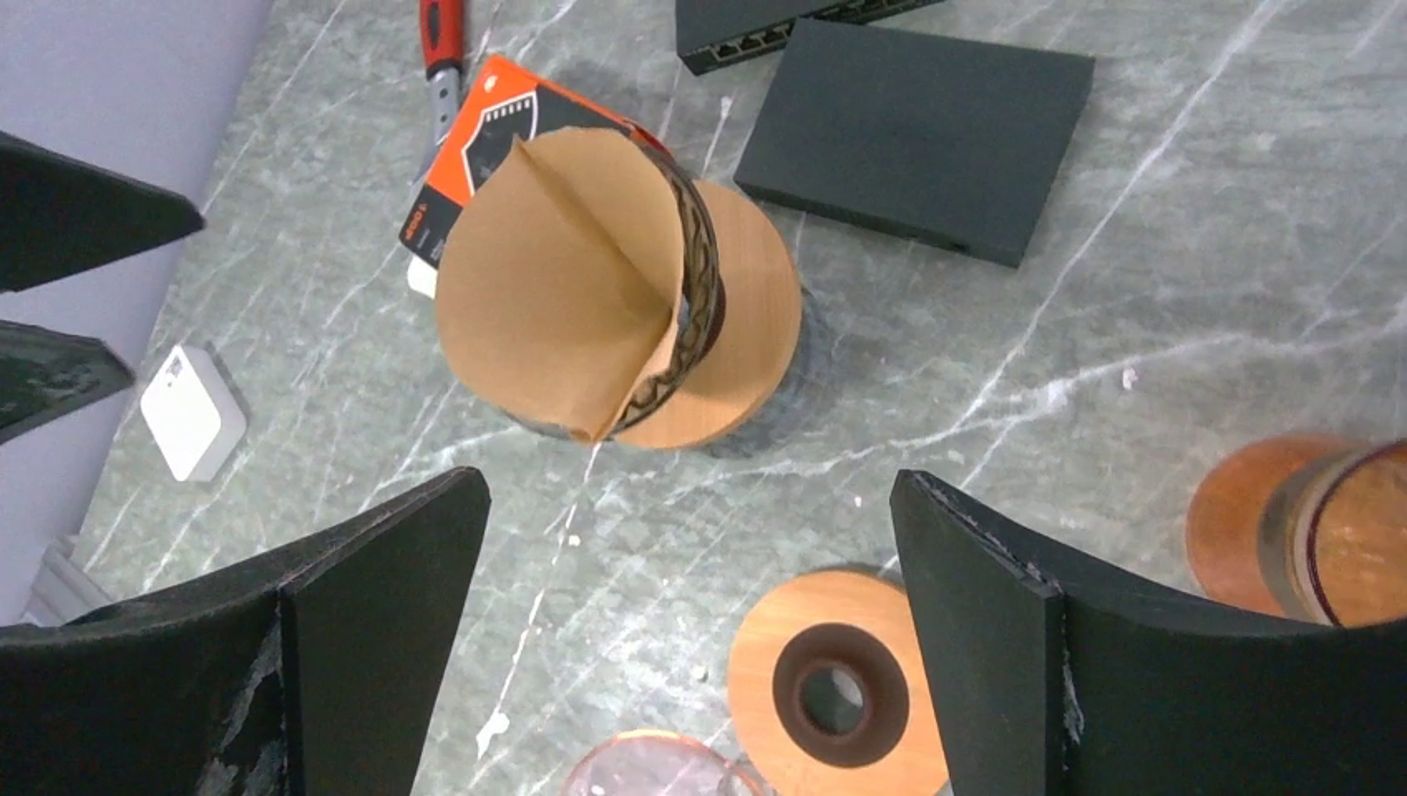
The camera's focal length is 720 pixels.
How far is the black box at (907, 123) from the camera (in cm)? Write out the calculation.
Real size ≈ 15.8 cm
Edges: (772, 88), (1059, 164)
Apparent size = √((1059 − 772)² + (164 − 88)²) = 297 px
Depth = focal length × real size ÷ apparent size = 720 × 15.8 ÷ 297 = 38.3 cm
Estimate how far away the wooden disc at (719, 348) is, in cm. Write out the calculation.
Real size ≈ 10.3 cm
Edges: (689, 445), (762, 213)
Apparent size = √((762 − 689)² + (445 − 213)²) = 243 px
Depth = focal length × real size ÷ apparent size = 720 × 10.3 ÷ 243 = 30.5 cm
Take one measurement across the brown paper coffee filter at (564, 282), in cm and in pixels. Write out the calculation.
Real size ≈ 9.9 cm
Edges: (516, 416), (618, 133)
Apparent size = √((618 − 516)² + (416 − 133)²) = 301 px
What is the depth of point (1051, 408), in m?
0.345
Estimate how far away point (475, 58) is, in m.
0.539
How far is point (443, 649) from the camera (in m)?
0.128
